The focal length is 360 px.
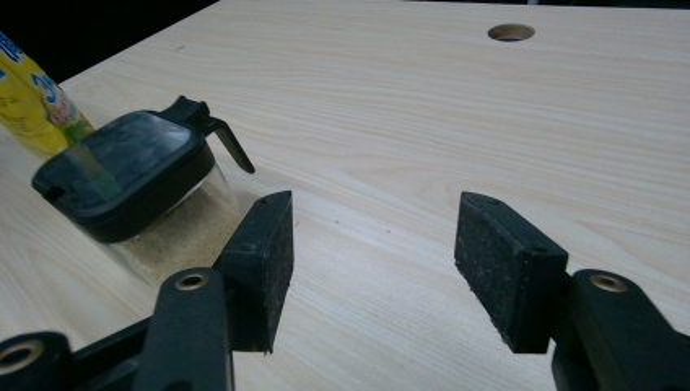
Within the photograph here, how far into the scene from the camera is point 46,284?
248 mm

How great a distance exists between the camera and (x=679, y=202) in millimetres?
213

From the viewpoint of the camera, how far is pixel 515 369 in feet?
0.54

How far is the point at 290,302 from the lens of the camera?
20.8 centimetres

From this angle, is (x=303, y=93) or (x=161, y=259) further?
(x=303, y=93)

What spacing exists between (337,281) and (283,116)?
197 millimetres

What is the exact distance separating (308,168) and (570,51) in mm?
291

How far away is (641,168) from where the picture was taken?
236 millimetres

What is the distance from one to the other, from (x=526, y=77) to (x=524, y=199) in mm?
161

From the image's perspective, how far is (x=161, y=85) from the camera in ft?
1.47

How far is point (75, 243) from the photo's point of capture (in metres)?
0.27

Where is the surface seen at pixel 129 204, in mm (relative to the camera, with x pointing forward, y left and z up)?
(162, 99, -4)

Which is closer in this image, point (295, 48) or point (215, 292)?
point (215, 292)

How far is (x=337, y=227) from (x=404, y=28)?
0.33 m

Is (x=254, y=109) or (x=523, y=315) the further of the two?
(x=254, y=109)

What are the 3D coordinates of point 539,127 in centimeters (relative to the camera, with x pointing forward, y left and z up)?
(28.0, -15.5, 5.3)

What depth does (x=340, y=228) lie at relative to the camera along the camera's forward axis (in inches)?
9.45
